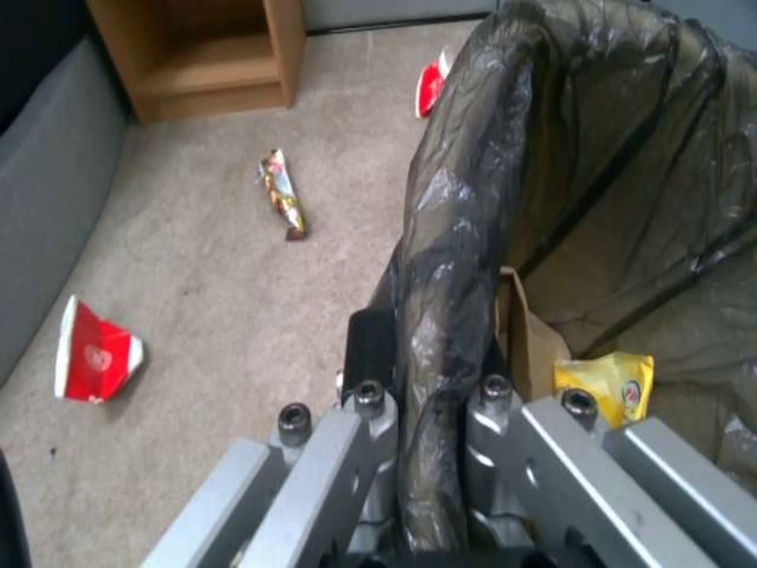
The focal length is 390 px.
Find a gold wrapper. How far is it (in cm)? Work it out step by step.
Location: (285, 202)
Edge pixels: (269, 155), (297, 240)
Apparent size = √((297 - 269)² + (240 - 155)²) = 89 px
Physical size ≈ 18.1 cm
Depth = focal length × physical size / apparent size = 390 × 18.1 / 89 = 79.3 cm
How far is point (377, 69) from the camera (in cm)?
103.0
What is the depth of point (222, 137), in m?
0.928
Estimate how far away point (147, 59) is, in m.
0.997
